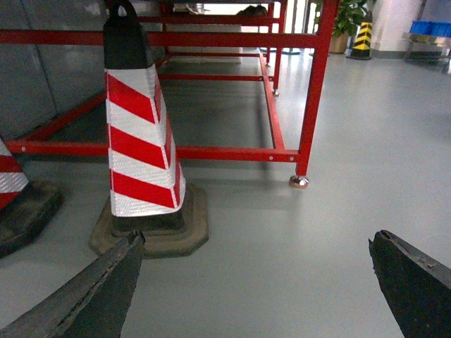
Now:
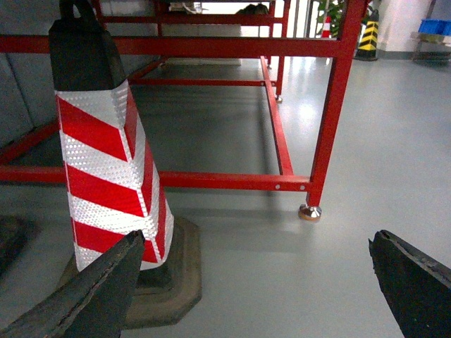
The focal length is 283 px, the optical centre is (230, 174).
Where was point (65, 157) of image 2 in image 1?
[109, 120]
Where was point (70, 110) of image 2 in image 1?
[115, 83]
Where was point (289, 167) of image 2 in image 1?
[281, 143]
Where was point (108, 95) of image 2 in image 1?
[143, 72]
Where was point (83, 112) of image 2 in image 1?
[125, 85]
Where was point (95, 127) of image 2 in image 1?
[133, 96]
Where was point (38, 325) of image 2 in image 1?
on the gripper
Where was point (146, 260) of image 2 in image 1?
[166, 205]
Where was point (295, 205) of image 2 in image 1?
[286, 177]
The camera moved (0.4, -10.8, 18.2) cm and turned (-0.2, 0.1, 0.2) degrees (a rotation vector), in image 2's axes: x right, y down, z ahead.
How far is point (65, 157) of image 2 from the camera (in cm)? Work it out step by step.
Match in image 1: (109, 120)
Lens distortion: small
Without the rotation = (109, 120) rotated by (0.2, -0.1, -0.2) degrees = (108, 119)
Shift in x = 108 − 65 = 43 px
Pixels from centre = 108 − 230 = -122 px
Depth = (focal length × move right − pixels from centre × move ahead) / shift = (283 × 0.4 − (-122) × 18.2) / 43 = (113.2 − (-2220.4)) / 43 = 2333.6 / 43 = 54.3 cm
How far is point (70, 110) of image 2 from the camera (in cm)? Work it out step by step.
Match in image 1: (115, 83)
Lens distortion: small
Without the rotation = (115, 83) rotated by (0.2, -0.1, -0.2) degrees = (114, 82)
Shift in x = 114 − 70 = 44 px
Pixels from centre = 114 − 230 = -116 px
Depth = (focal length × move right − pixels from centre × move ahead) / shift = (283 × 0.4 − (-116) × 18.2) / 44 = (113.2 − (-2111.2)) / 44 = 2224.4 / 44 = 50.6 cm
